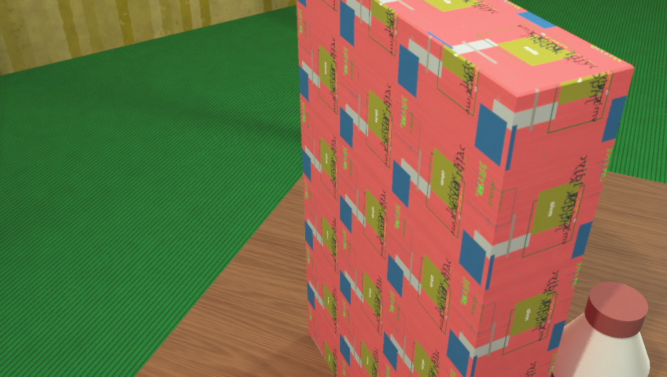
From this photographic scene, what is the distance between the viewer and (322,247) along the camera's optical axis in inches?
17.83

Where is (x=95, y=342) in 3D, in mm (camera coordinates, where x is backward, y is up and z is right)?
(-1646, -370, -570)

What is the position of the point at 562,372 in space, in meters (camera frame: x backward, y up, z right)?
(-0.389, -0.104, 0.130)

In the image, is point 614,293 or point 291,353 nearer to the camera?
point 614,293

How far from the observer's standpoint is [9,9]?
2.726 meters

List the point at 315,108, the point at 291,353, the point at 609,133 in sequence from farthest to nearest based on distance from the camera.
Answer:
the point at 291,353 → the point at 315,108 → the point at 609,133

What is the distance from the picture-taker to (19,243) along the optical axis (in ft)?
6.403

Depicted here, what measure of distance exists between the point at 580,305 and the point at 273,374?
0.255 meters

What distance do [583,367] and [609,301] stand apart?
0.040 meters

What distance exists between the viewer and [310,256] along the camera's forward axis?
0.483m

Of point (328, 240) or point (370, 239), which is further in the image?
point (328, 240)

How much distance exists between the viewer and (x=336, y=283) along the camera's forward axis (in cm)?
44.5

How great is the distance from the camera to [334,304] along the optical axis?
45.9 centimetres

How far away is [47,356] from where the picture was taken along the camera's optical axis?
161.3 cm

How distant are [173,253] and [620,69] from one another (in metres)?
1.772

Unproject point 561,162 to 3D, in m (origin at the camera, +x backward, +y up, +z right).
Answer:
(-0.254, 0.010, 0.084)

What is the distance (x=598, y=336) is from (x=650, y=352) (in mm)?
182

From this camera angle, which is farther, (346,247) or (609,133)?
(346,247)

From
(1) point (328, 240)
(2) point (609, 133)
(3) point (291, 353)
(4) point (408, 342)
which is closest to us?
(2) point (609, 133)

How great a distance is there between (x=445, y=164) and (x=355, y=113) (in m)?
0.083

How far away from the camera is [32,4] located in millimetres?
2766

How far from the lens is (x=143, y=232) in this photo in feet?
6.527

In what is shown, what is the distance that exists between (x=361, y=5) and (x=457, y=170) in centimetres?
9.3
